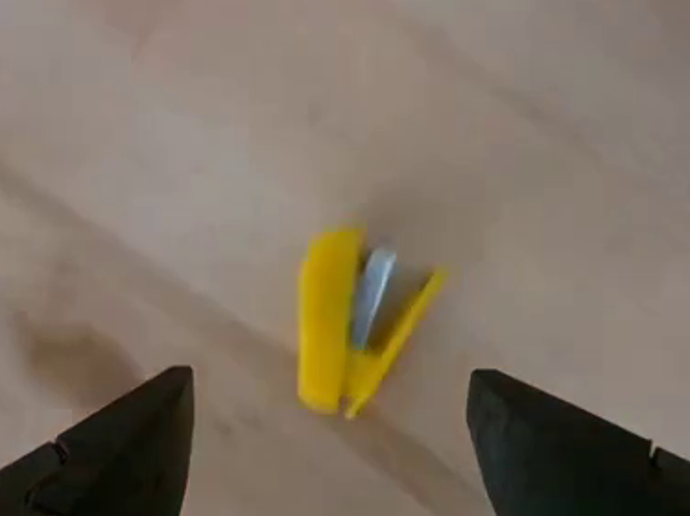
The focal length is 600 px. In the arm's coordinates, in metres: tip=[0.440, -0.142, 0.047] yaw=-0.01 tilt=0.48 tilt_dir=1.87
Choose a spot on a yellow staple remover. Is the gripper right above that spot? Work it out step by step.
Yellow staple remover: at (347, 321)
Going straight down, the gripper lands at: (344, 402)
Offset right in the picture ≈ 0.001 m
Offset up in the picture ≈ 0.017 m
Picture right, in the arm's axes = (cos(yaw), sin(yaw)) = (cos(-0.01), sin(-0.01)) = (1.000, -0.010)
Picture up, in the arm's axes = (-sin(yaw), cos(yaw)) = (0.010, 1.000)
Move = offset right · picture right + offset up · picture up = 0.001 · (1.000, -0.010) + 0.017 · (0.010, 1.000) = (0.001, 0.017) m
New position = tip + move = (0.440, -0.142) + (0.001, 0.017) = (0.441, -0.125) m
Distance to move = √(0.001² + 0.017²) = 0.017 m
Lined up (within 0.02 m)? 0.017 < 0.02, so yes
